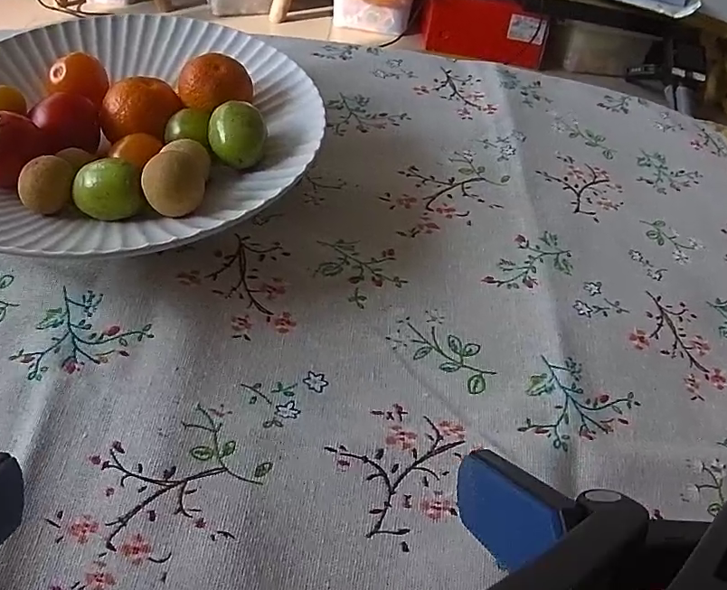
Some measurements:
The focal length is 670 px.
Input: At what distance from the camera does the spot at column 197, row 385 appear? Answer in a sentence.
Output: The distance between the lens and the spot at column 197, row 385 is 23.5cm.
Input: Distance of the spot at column 471, row 407 relative to the spot at column 268, row 67? Answer in a sentence.
Output: The Euclidean distance from the spot at column 268, row 67 to the spot at column 471, row 407 measures 20.5cm.
Input: Taking depth into account, what's the distance between the spot at column 58, row 302 and the spot at column 197, row 385? Answer in a sentence.
Output: Going straight from the spot at column 58, row 302 to the spot at column 197, row 385 covers 7.2cm.
Input: How much farther from the viewer is the spot at column 268, row 67 than the spot at column 471, row 407? Answer in a sentence.
Output: Compared with the spot at column 471, row 407, the spot at column 268, row 67 is farther from the lens by 9.2cm.
Input: From the camera's viewpoint, is the spot at column 461, row 237 closer in than the spot at column 58, row 302? Reply YES or NO.
Output: NO
Input: How much distance separates the camera from the spot at column 114, row 218? Answer in a sentence.
Output: Relative to the camera, the spot at column 114, row 218 sits at a depth of 26.0cm.
